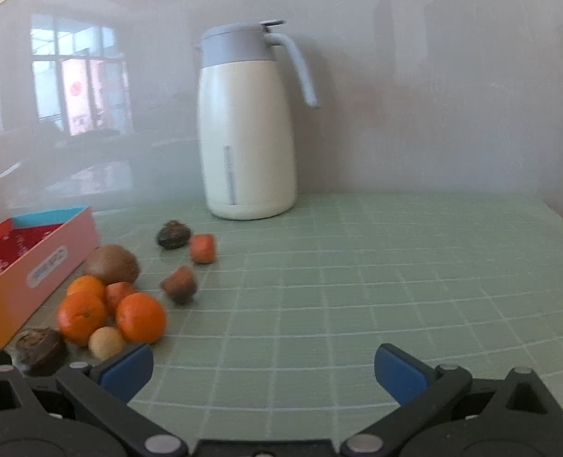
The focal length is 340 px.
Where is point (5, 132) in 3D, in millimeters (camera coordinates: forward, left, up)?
(556, 600, 234)

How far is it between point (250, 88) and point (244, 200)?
14.6 centimetres

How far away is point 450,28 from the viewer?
45.6cm

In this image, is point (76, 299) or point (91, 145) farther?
point (91, 145)

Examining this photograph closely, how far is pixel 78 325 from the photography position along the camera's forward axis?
217mm

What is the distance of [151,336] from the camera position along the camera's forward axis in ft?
0.736

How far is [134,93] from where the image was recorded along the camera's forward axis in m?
0.530

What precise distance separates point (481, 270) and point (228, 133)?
33.5cm

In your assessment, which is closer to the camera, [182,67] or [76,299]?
[76,299]

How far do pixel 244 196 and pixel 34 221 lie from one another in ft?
1.039

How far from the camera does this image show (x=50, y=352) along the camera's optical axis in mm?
195

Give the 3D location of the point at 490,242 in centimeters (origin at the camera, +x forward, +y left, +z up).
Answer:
(35.8, -25.2, -1.1)

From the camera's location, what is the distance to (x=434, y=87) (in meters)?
0.497

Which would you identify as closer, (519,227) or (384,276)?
(384,276)

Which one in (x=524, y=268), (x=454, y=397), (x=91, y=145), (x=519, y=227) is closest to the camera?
(x=454, y=397)

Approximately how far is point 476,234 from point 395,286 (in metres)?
0.178

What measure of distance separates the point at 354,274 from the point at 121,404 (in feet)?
0.899

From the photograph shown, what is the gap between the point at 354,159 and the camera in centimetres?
55.1

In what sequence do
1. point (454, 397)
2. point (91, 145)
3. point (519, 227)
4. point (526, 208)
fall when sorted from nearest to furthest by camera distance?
point (454, 397) < point (519, 227) < point (526, 208) < point (91, 145)

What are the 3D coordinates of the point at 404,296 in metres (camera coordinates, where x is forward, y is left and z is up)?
(0.275, -0.105, -0.056)

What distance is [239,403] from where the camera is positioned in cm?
18.3

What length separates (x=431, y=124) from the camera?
519mm

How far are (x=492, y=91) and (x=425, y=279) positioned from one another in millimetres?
421
